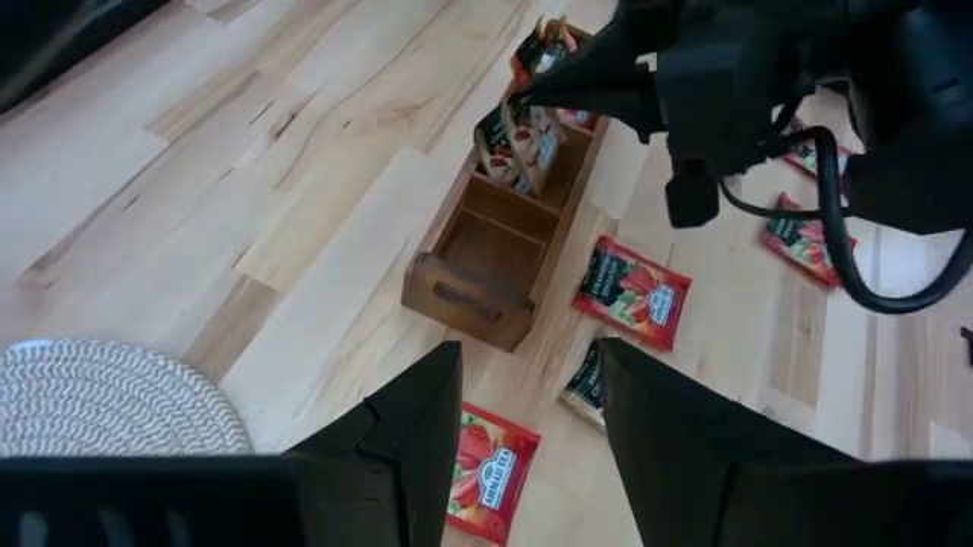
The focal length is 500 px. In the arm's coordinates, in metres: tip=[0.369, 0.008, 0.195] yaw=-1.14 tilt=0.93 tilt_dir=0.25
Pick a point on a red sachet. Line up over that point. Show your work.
Red sachet: at (633, 294)
Spot straight below the gripper: (425, 496)
Gap right in the picture ≈ 0.136 m
Gap up in the picture ≈ 0.136 m
Picture right, in the arm's axes = (cos(yaw), sin(yaw)) = (cos(-1.14), sin(-1.14)) = (0.418, -0.909)
Picture up, in the arm's axes = (-sin(yaw), cos(yaw)) = (0.909, 0.418)
Move = gap right · picture right + gap up · picture up = 0.136 · (0.418, -0.909) + 0.136 · (0.909, 0.418) = (0.180, -0.067) m
New position = tip + move = (0.369, 0.008) + (0.180, -0.067) = (0.549, -0.059) m
Length of the move = √(0.180² + (-0.067)²) = 0.192 m
Lined up already (within 0.02 m)? 0.192 ≥ 0.02, so no
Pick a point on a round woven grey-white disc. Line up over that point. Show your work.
Round woven grey-white disc: at (99, 397)
Spot straight below the gripper: (425, 496)
Gap right in the picture ≈ -0.172 m
Gap up in the picture ≈ 0.040 m
Picture right, in the arm's axes = (cos(yaw), sin(yaw)) = (cos(-1.14), sin(-1.14)) = (0.418, -0.909)
Picture up, in the arm's axes = (-sin(yaw), cos(yaw)) = (0.909, 0.418)
Move = gap right · picture right + gap up · picture up = -0.172 · (0.418, -0.909) + 0.040 · (0.909, 0.418) = (-0.036, 0.173) m
New position = tip + move = (0.369, 0.008) + (-0.036, 0.173) = (0.333, 0.181) m
Length of the move = √((-0.036)² + 0.173²) = 0.177 m
Lined up already (within 0.02 m)? 0.177 ≥ 0.02, so no
